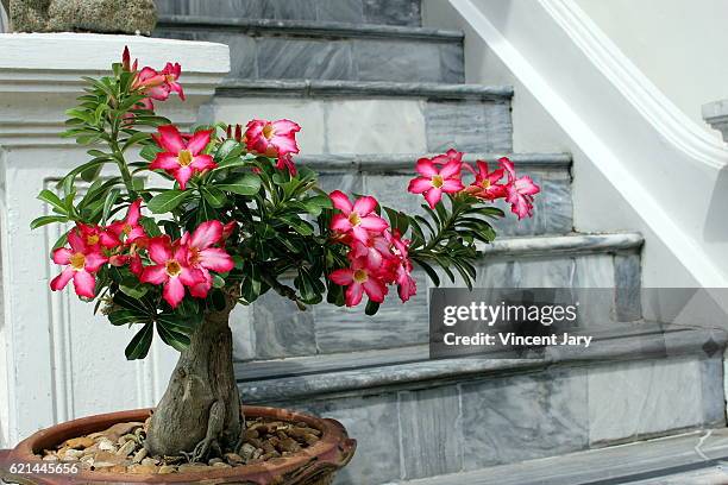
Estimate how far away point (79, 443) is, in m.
1.172
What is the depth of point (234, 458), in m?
1.105
